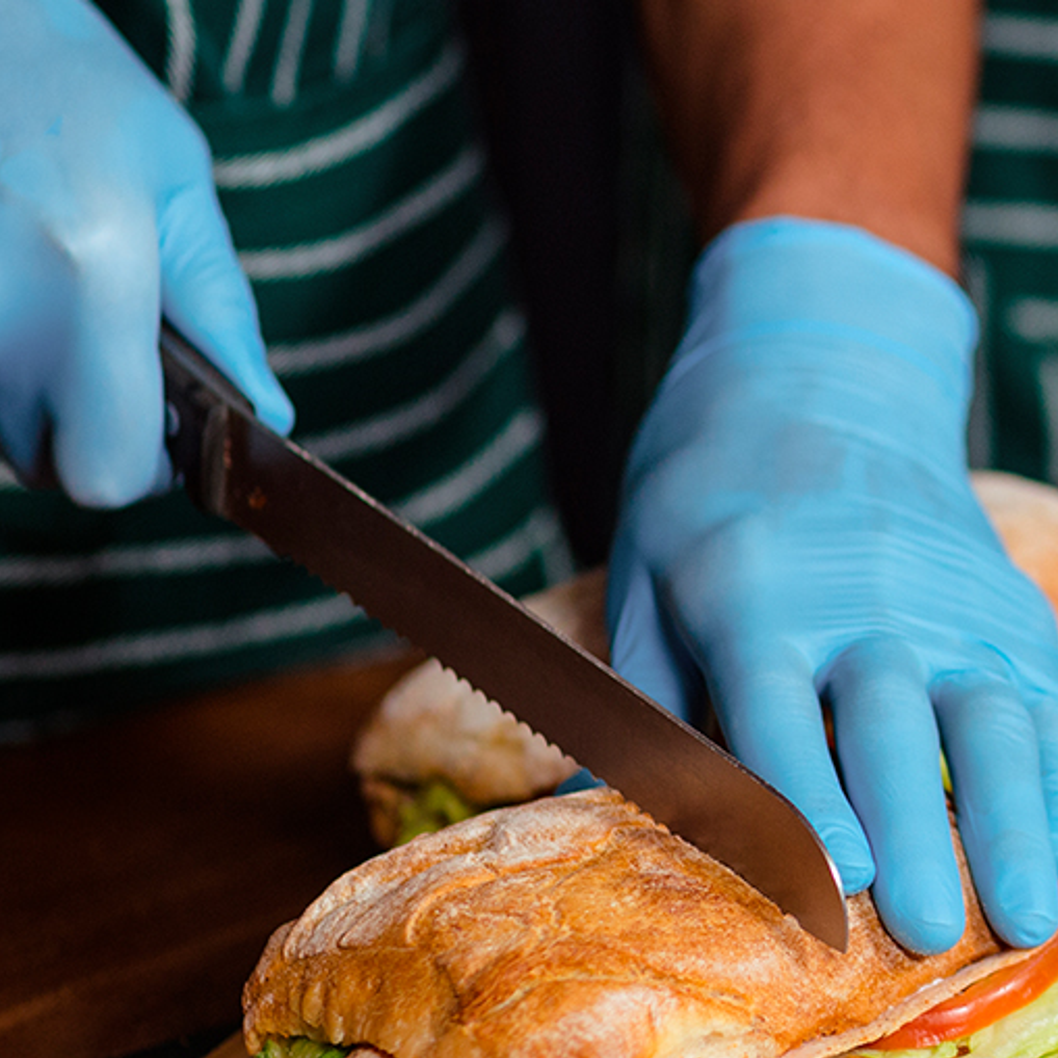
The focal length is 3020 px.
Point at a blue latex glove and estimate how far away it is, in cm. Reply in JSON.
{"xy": [851, 578], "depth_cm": 66.2}
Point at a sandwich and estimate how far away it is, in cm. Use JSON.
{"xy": [1048, 535], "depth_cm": 78.0}
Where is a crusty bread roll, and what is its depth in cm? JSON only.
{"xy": [570, 992], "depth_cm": 56.3}
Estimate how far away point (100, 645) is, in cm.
85.5
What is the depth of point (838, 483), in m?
0.68
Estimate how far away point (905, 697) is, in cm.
63.5
